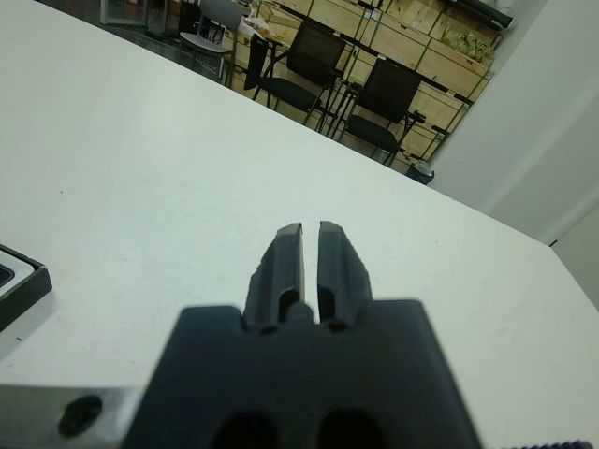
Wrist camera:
The distance between the lens and pixel <364, 243> is 0.35 m.
Ranking pixel <80, 207> and pixel <366, 123> by depth, the farther comes out as pixel <366, 123>.
The distance from the camera to pixel <380, 155> is 2.63 m.
Relative to the camera, pixel <18, 39> sits at a depth of 0.39 m.
Looking through the camera, pixel <368, 69> is about 2.49 m away.
Pixel <517, 348> is at a depth of 0.32 m.
Going straight from pixel <18, 39> to pixel <80, 207> covers 0.41 m.
